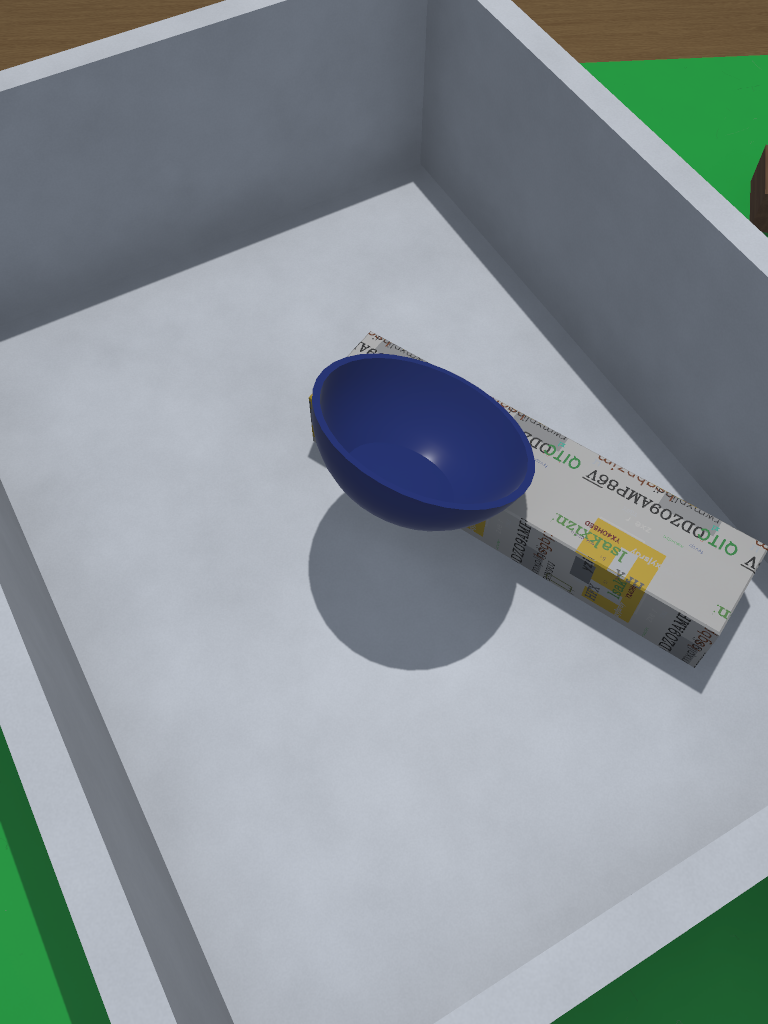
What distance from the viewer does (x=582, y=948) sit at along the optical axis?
0.741 feet

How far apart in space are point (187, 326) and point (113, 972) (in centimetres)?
32.7

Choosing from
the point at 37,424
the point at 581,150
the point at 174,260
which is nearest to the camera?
the point at 581,150

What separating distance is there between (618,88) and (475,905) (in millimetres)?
478

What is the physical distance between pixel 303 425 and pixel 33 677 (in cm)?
21.4

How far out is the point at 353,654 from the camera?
389 millimetres

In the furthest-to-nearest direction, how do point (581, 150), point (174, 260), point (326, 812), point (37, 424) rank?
point (174, 260) → point (37, 424) → point (581, 150) → point (326, 812)

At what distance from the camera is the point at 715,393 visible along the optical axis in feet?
1.285

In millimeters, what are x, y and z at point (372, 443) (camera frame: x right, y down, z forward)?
(-5, -28, 388)

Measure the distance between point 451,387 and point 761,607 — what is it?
0.160 metres

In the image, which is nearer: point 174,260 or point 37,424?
point 37,424

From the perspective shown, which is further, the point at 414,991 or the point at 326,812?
the point at 326,812

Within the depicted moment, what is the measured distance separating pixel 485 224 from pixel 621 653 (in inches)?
9.55

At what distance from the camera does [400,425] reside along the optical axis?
1.296ft

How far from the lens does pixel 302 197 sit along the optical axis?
0.515m

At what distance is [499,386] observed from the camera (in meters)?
0.459

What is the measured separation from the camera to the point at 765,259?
1.119 ft

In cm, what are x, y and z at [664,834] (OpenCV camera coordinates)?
(10.4, 11.9, 35.3)

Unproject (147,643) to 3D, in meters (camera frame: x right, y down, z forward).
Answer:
(-0.097, 0.054, 0.391)

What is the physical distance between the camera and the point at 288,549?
41.3cm

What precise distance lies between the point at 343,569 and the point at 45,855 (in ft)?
0.521

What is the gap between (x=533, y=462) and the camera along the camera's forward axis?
1.200ft

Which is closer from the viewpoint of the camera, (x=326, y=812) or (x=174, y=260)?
(x=326, y=812)
